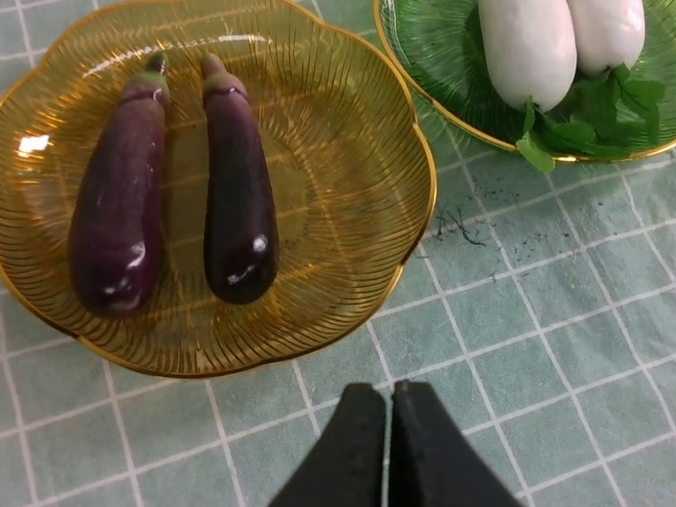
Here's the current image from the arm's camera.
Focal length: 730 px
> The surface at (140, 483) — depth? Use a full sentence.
From the lens, the surface at (140, 483) is about 0.379m away.
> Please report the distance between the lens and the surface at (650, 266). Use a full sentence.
The scene depth at the surface at (650, 266) is 0.447m.
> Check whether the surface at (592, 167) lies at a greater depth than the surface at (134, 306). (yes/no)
Yes.
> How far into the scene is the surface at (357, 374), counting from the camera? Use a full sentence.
Seen from the camera, the surface at (357, 374) lies at a depth of 0.408m.
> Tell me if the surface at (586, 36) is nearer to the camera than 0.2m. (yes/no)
No.
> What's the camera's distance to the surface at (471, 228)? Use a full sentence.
The camera is separated from the surface at (471, 228) by 0.450m.
